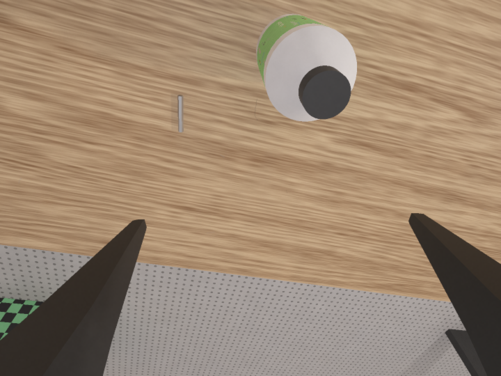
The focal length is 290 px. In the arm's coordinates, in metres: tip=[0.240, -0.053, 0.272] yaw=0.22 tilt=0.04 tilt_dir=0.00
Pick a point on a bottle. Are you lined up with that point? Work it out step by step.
Bottle: at (305, 67)
Spot straight below the gripper: (247, 67)
Error right in the image ≈ 0.032 m
Error up in the image ≈ 0.026 m
Image right, in the arm's axes = (cos(yaw), sin(yaw)) = (cos(0.22), sin(0.22)) = (0.976, 0.218)
Image up, in the arm's axes = (-sin(yaw), cos(yaw)) = (-0.218, 0.976)
Move = error right × image right + error up × image up = 0.032 × (0.976, 0.218) + 0.026 × (-0.218, 0.976) = (0.026, 0.032) m
Goal = tip + move = (0.240, -0.053) + (0.026, 0.032) = (0.266, -0.021) m
Distance to move = √(0.026² + 0.032²) = 0.041 m
Lined up (within 0.02 m)? 0.041 ≥ 0.02, so no
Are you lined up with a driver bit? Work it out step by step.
Driver bit: at (180, 113)
Spot straight below the gripper: (247, 67)
Error right in the image ≈ -0.074 m
Error up in the image ≈ -0.044 m
Image right, in the arm's axes = (cos(yaw), sin(yaw)) = (cos(0.22), sin(0.22)) = (0.976, 0.218)
Image up, in the arm's axes = (-sin(yaw), cos(yaw)) = (-0.218, 0.976)
Move = error right × image right + error up × image up = -0.074 × (0.976, 0.218) + (-0.044) × (-0.218, 0.976) = (-0.063, -0.059) m
Goal = tip + move = (0.240, -0.053) + (-0.063, -0.059) = (0.177, -0.112) m
Distance to move = √((-0.063)² + (-0.059)²) = 0.086 m
Lined up (within 0.02 m)? 0.086 ≥ 0.02, so no
